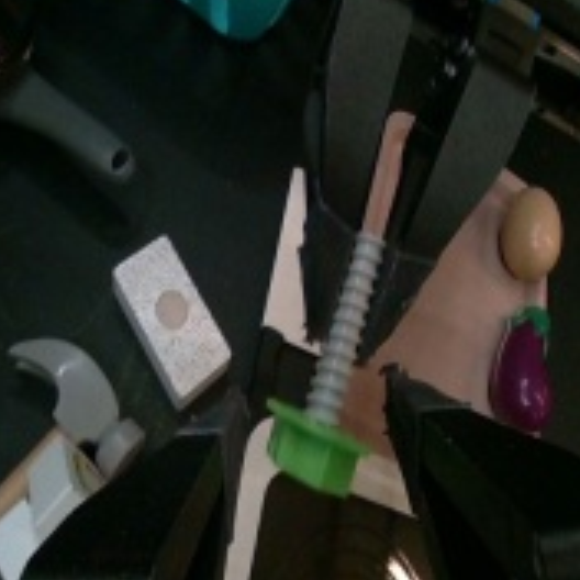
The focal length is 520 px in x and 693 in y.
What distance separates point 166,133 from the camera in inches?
14.60

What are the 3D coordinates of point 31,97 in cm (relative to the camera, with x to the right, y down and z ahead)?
(-15.5, -8.6, 31.6)

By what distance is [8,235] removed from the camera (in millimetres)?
320

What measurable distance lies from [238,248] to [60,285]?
0.113m

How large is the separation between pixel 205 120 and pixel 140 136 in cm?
4.8

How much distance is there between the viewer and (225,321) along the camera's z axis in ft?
1.107

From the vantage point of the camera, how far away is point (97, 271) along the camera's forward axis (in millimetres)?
326

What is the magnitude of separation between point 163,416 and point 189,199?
0.116 metres

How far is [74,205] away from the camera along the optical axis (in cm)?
33.7

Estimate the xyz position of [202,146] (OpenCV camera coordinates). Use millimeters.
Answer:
(-62, -77, 376)

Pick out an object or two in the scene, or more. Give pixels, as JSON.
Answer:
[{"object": "hammer", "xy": [67, 426]}]

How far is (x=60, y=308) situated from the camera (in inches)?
12.32

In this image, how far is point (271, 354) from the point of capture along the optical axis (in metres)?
0.329

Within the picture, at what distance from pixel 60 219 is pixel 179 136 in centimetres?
9.2

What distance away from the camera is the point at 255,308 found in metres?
0.346
